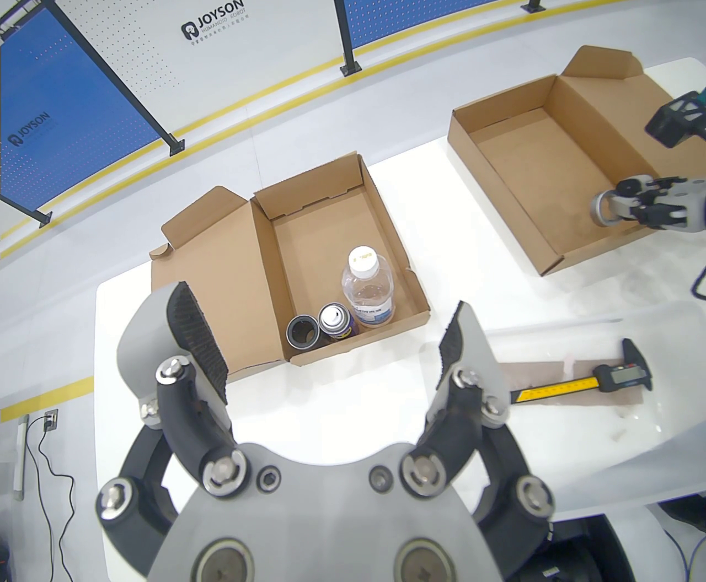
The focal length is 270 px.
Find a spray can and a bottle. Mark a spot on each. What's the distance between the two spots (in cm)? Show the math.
Spray can: at (337, 322), depth ≈ 34.0 cm
Bottle: at (366, 281), depth ≈ 28.8 cm
Difference across the image ≈ 5.8 cm
Depth difference = 34.0 - 28.8 = 5.2 cm
Distance = √(difference across the image² + depth difference²) = √(5.8² + 5.2²) = 7.8 cm
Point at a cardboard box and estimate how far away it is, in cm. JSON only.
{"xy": [545, 144], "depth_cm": 46.4}
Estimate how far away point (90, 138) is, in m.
1.843
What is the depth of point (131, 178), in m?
2.082
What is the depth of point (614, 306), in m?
0.361
